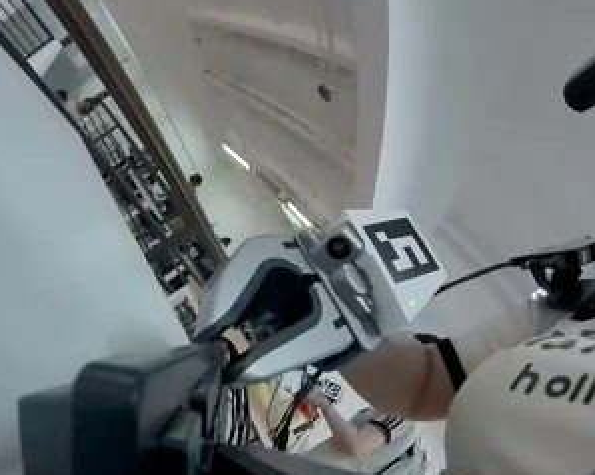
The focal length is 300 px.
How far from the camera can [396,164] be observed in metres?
2.09

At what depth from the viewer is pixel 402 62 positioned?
1.49 meters

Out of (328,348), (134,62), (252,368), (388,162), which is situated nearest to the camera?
(252,368)

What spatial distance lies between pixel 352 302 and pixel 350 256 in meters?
0.03

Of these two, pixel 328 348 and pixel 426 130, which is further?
pixel 426 130

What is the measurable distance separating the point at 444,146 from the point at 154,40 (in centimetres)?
493.4

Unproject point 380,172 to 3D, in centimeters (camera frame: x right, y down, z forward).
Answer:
(52.7, -40.9, 202.0)

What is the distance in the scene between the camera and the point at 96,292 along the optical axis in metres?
0.24

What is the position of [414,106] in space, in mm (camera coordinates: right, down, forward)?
(694, -748, 1797)

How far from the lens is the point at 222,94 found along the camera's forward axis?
5.45m

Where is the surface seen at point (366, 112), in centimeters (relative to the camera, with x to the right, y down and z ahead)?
(41.0, -70.2, 178.4)

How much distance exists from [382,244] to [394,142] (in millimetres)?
1840

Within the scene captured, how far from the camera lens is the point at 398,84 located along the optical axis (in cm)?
158.1

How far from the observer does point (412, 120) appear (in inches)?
73.74

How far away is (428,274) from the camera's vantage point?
0.780ft

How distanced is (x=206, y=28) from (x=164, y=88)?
1.40 metres

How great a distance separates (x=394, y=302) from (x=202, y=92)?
21.928 ft

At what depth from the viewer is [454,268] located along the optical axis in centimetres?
349.7

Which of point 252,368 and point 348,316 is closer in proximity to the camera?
point 252,368

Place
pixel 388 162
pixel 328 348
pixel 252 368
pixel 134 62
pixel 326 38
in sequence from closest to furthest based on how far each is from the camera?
pixel 252 368 < pixel 328 348 < pixel 388 162 < pixel 326 38 < pixel 134 62

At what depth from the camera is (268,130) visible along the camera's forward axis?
16.447ft

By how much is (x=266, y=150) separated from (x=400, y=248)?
17.747ft

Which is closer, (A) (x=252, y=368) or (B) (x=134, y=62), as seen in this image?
(A) (x=252, y=368)
